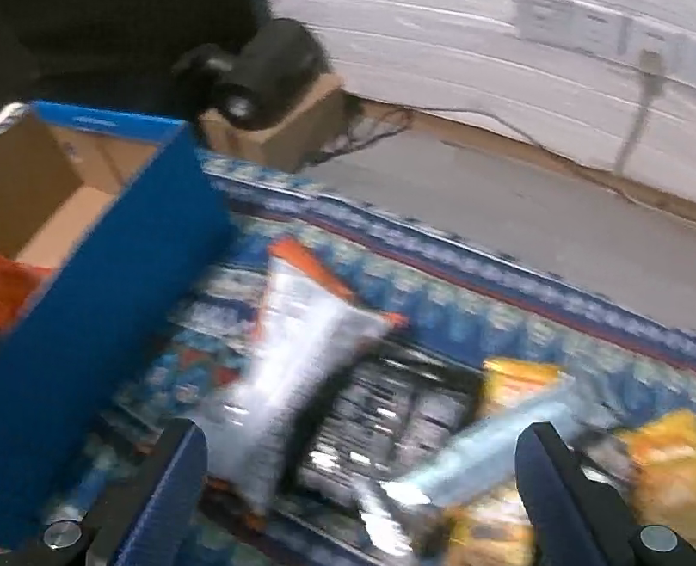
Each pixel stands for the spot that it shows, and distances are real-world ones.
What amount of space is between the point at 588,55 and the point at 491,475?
697 mm

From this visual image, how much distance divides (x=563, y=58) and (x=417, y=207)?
355 mm

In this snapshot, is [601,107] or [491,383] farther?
[601,107]

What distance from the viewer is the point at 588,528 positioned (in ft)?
0.24

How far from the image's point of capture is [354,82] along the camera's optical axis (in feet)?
3.33

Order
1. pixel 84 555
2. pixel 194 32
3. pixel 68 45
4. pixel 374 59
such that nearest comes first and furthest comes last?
pixel 84 555
pixel 68 45
pixel 194 32
pixel 374 59

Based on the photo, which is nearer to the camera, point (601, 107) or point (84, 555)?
point (84, 555)

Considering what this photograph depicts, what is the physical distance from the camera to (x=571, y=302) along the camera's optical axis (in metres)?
0.32

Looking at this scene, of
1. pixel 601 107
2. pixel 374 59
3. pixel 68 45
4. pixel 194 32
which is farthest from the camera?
pixel 374 59

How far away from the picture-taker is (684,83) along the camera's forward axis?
626 millimetres

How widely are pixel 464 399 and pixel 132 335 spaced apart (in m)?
0.23

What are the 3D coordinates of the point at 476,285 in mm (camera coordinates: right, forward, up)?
(84, 340, -1)

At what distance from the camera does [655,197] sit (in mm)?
802

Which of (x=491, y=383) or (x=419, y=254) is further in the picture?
(x=419, y=254)

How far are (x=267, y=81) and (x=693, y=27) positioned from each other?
691 millimetres

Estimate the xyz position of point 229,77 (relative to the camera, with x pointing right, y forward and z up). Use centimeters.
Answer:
(-20.7, 86.1, 35.7)

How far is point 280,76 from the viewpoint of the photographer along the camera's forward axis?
895 millimetres

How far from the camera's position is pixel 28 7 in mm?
570

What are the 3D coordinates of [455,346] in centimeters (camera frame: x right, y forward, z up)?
(6.8, 32.9, -4.0)

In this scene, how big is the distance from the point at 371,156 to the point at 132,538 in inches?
37.87

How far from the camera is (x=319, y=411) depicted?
0.29 m

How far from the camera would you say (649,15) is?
583 millimetres

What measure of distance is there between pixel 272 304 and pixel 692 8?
67.8cm
